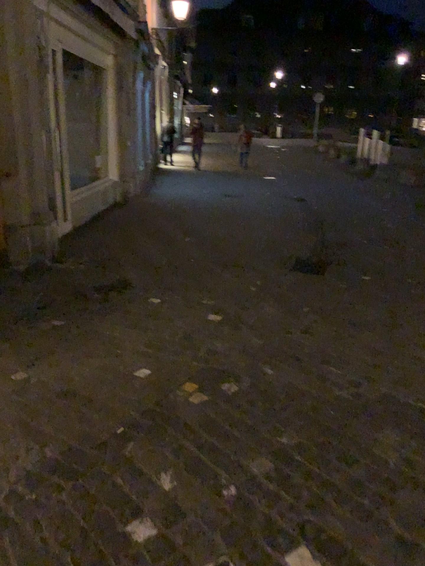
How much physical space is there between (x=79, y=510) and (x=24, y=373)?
1152 millimetres

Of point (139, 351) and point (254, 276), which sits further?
point (254, 276)

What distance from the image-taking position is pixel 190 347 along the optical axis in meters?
3.07

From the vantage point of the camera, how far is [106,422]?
2189 mm

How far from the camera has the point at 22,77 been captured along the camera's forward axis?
4434 millimetres

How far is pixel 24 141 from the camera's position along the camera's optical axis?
4.53 m

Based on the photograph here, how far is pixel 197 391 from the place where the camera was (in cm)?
250

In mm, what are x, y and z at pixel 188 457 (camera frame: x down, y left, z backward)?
(754, 98, -1956)

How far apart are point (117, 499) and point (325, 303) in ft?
8.98

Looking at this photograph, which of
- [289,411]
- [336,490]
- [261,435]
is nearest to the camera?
[336,490]

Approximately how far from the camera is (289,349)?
10.1 feet

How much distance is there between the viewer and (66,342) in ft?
9.98

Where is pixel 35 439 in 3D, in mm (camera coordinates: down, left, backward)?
(710, 766, -2041)

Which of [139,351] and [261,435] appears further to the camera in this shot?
[139,351]

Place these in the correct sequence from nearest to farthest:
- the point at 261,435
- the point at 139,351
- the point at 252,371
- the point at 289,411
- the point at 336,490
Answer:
the point at 336,490, the point at 261,435, the point at 289,411, the point at 252,371, the point at 139,351

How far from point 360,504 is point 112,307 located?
247cm

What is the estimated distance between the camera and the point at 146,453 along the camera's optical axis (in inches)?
77.8

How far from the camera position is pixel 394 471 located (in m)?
1.93

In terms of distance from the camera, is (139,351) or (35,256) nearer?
(139,351)

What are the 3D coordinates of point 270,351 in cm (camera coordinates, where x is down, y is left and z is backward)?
(48, -38, -304)

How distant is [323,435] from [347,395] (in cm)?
43

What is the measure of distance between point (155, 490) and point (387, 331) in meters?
2.26

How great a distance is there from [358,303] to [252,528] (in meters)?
2.76
